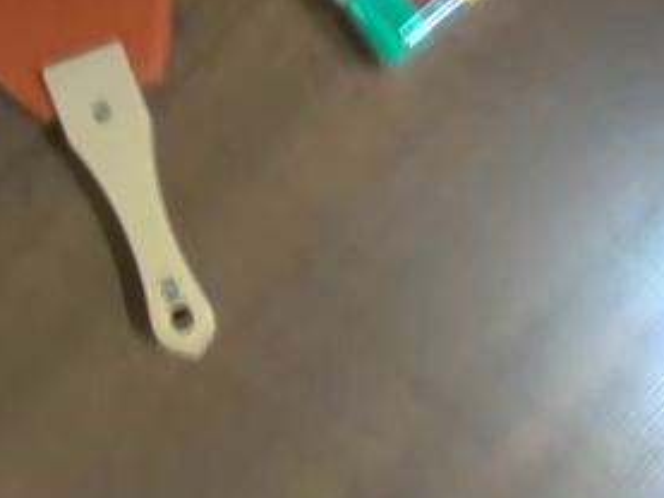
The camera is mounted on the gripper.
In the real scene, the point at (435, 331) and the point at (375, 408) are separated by 4.2 centimetres, point to point.
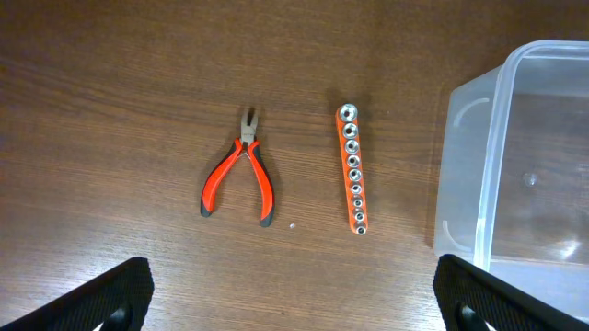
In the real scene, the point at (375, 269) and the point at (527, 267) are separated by 14.8 centimetres, point to point.
